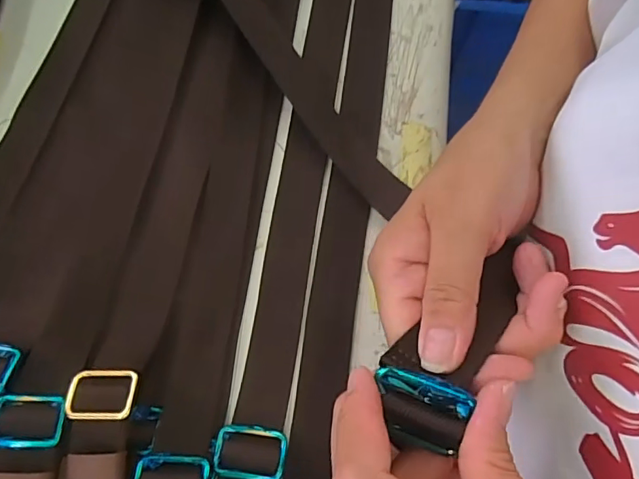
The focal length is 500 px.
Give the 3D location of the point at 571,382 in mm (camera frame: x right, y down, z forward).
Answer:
(120, 68, 237)

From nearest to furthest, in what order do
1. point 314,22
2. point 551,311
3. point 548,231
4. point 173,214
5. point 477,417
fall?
point 477,417
point 551,311
point 548,231
point 173,214
point 314,22

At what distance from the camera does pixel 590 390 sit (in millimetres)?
229

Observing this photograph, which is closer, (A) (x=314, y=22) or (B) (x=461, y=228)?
(B) (x=461, y=228)

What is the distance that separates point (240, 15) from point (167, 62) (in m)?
0.07

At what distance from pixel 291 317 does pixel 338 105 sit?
17.4 cm

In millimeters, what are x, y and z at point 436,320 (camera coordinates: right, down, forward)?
(50, 35, 215)

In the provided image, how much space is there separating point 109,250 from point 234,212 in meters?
0.10

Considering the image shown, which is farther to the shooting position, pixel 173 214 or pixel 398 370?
pixel 173 214

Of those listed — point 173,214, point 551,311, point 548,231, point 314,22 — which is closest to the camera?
point 551,311

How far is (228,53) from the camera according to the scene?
39.6cm

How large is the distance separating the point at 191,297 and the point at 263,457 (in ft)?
0.39

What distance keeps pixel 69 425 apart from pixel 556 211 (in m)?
0.30

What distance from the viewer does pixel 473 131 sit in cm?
24.4

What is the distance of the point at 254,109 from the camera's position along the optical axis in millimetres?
388

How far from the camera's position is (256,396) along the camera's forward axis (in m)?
0.34

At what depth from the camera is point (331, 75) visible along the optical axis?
0.41 m

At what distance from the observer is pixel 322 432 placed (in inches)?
13.26

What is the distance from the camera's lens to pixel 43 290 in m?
0.35

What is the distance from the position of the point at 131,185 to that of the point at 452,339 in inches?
11.05

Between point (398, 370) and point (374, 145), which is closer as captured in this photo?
point (398, 370)

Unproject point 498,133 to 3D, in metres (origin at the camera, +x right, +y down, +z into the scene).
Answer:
(0.087, -0.051, 0.241)

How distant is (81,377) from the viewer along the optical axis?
31.9 cm
